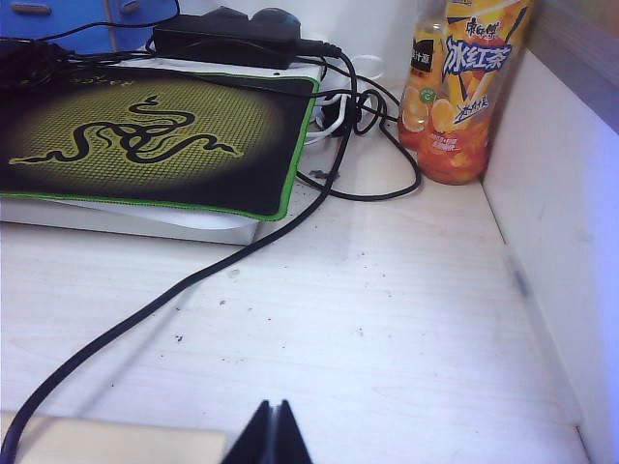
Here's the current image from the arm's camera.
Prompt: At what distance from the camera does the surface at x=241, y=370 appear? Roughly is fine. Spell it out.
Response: two hundred fifty-seven millimetres

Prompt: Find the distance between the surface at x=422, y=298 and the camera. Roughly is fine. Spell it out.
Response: three hundred ten millimetres

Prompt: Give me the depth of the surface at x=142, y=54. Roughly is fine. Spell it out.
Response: four hundred ninety-five millimetres

